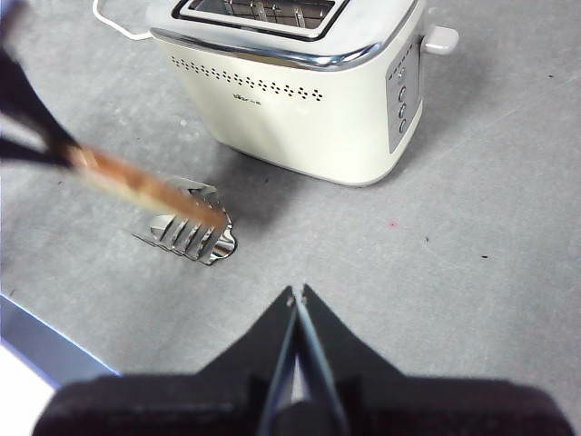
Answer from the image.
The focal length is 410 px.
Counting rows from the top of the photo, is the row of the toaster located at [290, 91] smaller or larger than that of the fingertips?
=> The row number is smaller for the toaster located at [290, 91].
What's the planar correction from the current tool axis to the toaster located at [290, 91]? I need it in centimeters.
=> It's 0.6 centimeters to the left and 4.6 centimeters up in the gripper's frame.
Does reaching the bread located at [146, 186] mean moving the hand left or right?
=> Left for the bread located at [146, 186].
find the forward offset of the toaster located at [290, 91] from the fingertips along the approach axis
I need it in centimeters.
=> Close to 25.3 centimeters.
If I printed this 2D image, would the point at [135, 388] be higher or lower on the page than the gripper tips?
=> In the 2D image, the point at [135, 388] appears lower than the gripper tips.
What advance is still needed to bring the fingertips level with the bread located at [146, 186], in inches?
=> Close to 7.4 inches.
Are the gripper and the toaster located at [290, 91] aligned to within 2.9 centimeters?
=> no
